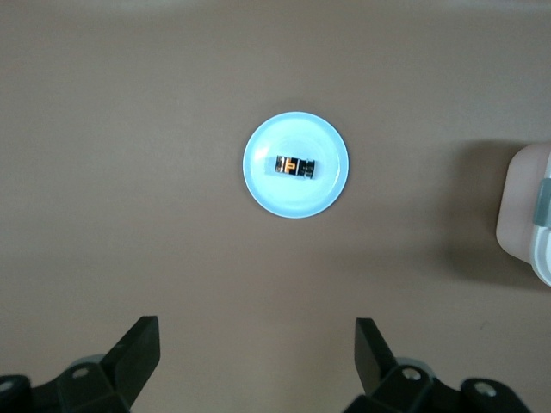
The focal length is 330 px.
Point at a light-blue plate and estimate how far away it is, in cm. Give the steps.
Location: (324, 189)
Edges: (243, 165), (349, 165)
Size in the image = 349 − 243 = 106 px
Real size ≈ 18.7 cm
Depth = focal length × real size ÷ size in the image = 330 × 18.7 ÷ 106 = 58.2 cm
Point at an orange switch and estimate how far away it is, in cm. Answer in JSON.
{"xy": [294, 167], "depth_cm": 57.2}
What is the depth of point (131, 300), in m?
0.648
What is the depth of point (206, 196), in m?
0.617
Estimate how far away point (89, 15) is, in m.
0.593
